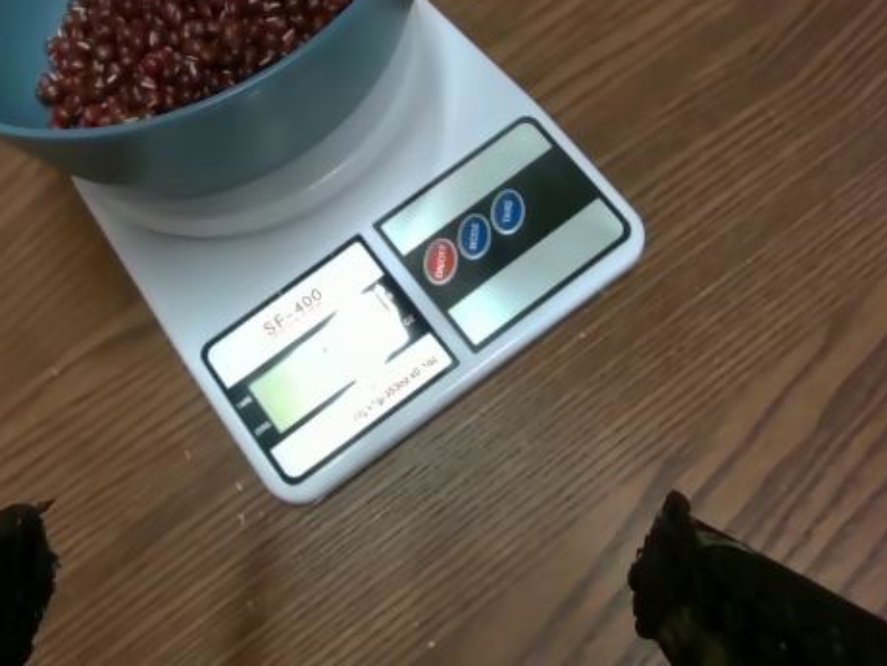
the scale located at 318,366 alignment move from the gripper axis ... left: 1.2 cm, down: 3.1 cm
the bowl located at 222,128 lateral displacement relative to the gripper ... left: 3.2 cm
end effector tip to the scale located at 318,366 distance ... 11.2 cm
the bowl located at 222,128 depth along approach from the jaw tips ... 8.5 cm
